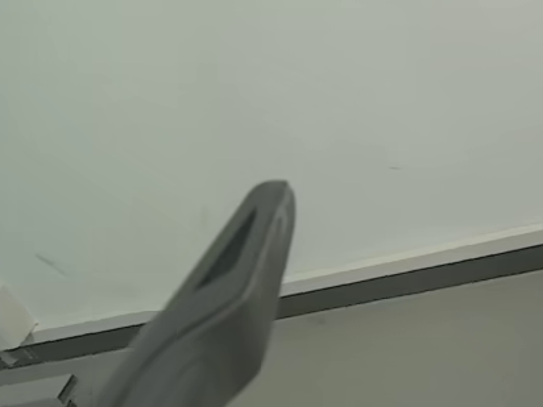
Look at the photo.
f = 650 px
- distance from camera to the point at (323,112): 0.764 meters
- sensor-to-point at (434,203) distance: 0.791 meters
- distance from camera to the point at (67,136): 0.897 meters
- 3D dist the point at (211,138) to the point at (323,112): 0.150 meters
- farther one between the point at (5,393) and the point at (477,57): the point at (5,393)
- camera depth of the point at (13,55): 0.851 meters
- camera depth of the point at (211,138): 0.833 meters
